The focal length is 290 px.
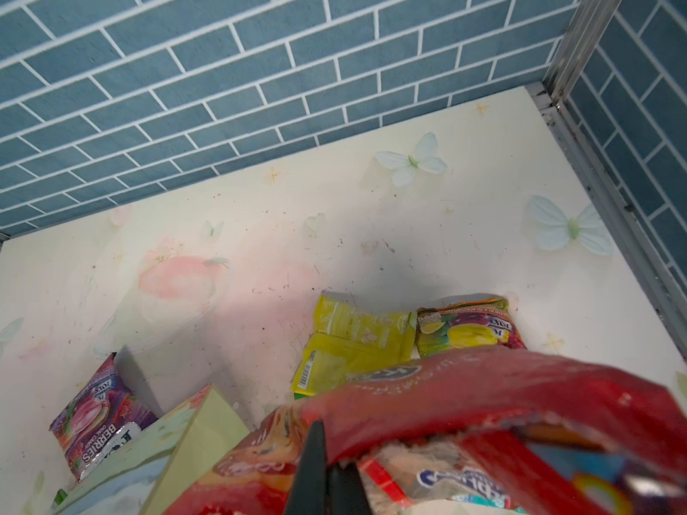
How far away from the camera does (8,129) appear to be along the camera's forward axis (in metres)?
0.43

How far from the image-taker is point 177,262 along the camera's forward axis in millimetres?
506

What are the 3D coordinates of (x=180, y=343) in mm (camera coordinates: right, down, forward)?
(-264, 131, 445)

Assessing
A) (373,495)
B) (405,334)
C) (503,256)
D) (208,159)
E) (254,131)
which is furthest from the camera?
(208,159)

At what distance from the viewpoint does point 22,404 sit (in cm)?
44.7

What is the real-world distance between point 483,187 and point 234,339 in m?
0.44

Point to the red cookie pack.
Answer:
[484, 392]

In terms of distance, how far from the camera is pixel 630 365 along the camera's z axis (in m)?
0.35

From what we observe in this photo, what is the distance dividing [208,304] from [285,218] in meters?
0.19

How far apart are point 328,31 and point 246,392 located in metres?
0.49

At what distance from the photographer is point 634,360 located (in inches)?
13.95

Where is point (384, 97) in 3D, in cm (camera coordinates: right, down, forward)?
(6.8, -25.8, 51.9)

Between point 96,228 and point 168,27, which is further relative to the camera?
point 96,228

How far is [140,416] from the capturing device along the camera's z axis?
389mm

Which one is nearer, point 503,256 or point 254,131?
point 503,256

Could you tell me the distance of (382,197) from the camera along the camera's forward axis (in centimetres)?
49.1

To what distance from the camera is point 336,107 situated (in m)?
0.52

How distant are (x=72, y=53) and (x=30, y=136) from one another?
0.626 ft
